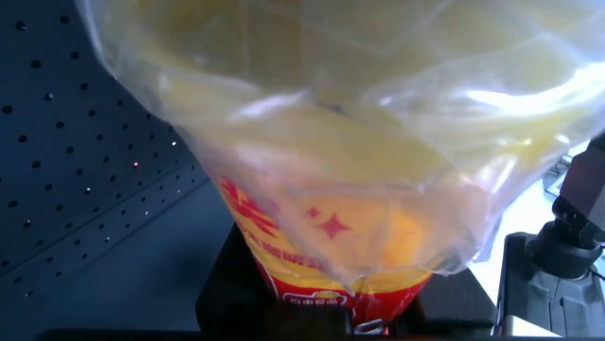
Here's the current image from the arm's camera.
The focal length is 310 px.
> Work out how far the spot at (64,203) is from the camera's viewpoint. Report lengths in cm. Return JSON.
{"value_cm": 27.8}
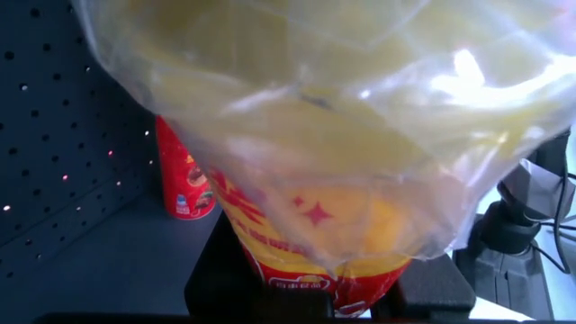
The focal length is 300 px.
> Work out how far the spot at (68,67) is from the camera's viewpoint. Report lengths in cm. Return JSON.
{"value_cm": 24.8}
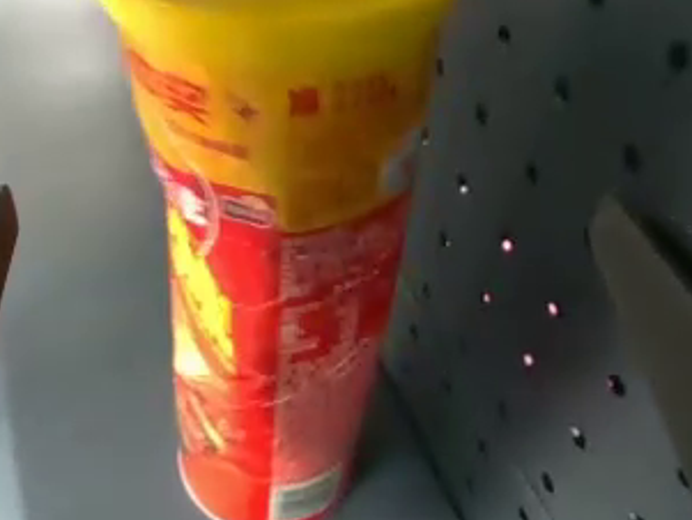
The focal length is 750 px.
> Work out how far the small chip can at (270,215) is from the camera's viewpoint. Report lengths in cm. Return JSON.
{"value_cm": 14.5}
